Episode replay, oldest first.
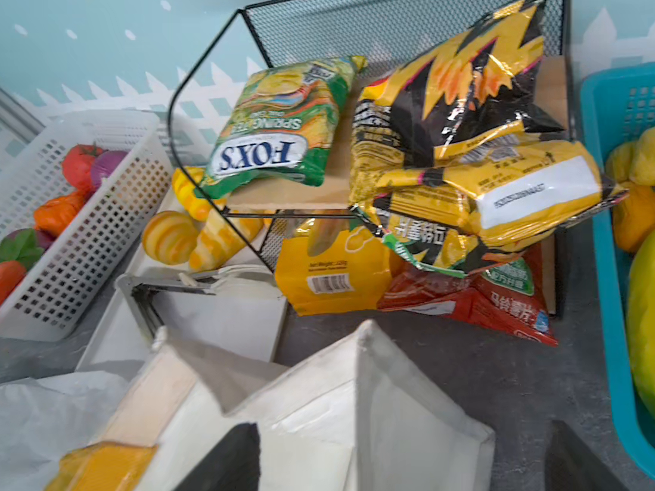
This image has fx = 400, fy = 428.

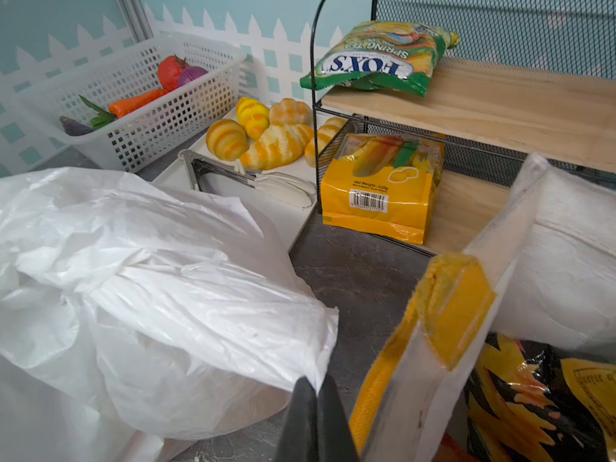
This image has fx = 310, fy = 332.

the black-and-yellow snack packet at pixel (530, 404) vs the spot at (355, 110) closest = The black-and-yellow snack packet at pixel (530, 404)
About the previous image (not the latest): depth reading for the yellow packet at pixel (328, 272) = 405 millimeters
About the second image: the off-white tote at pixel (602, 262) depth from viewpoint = 161 millimeters
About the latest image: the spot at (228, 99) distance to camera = 622 millimeters
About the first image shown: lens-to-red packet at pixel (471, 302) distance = 364 millimeters
